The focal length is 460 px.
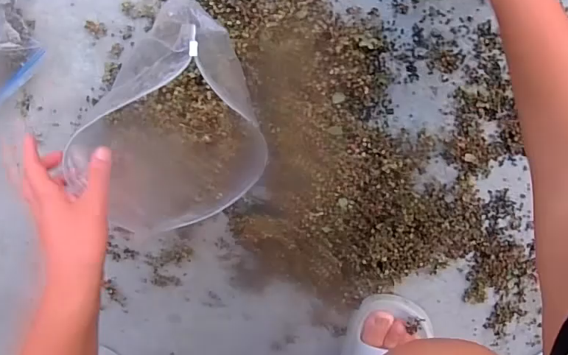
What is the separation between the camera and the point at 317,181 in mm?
509

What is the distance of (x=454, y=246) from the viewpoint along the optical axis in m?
0.531

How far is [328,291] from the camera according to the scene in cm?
54.5

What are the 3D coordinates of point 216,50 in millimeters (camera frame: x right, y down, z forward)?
(-64, -123, 425)

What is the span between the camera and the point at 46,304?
322 millimetres

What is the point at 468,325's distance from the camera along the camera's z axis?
0.561 metres

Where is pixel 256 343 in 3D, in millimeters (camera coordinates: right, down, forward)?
(-37, 232, 603)

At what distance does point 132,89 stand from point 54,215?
0.146 meters

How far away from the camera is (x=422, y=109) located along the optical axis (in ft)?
1.641

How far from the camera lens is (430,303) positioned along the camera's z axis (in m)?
0.557

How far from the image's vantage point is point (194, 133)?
438 mm

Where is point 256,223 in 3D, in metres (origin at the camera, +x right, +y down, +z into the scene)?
(-0.033, 0.056, 0.546)

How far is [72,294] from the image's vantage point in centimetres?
32.8
